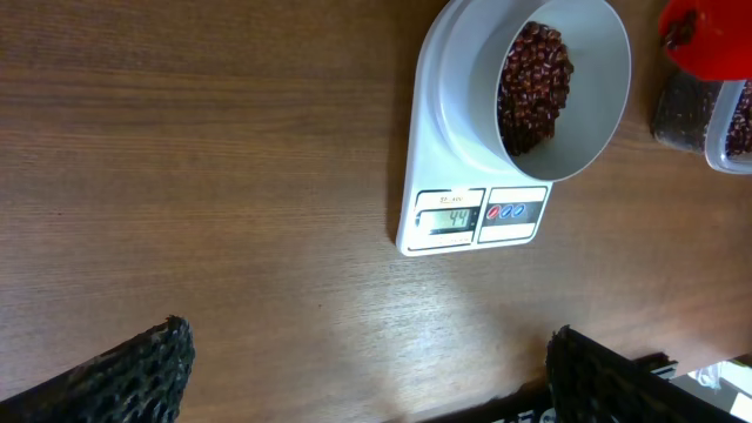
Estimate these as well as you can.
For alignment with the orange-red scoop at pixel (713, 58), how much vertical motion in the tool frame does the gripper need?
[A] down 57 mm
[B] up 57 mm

B

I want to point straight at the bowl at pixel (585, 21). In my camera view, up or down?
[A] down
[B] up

B

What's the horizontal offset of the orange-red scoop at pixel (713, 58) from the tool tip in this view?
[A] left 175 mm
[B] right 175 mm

B

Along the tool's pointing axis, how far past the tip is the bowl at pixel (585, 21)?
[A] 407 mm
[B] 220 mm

B

